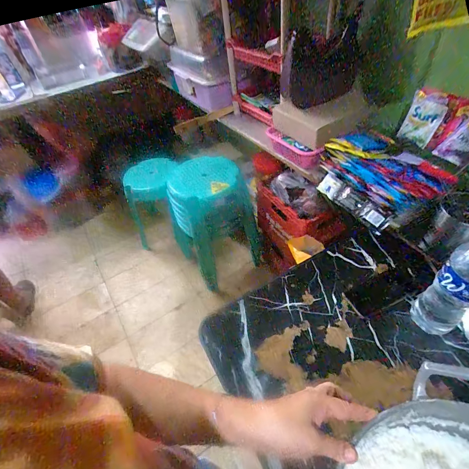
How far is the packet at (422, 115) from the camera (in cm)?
71.7
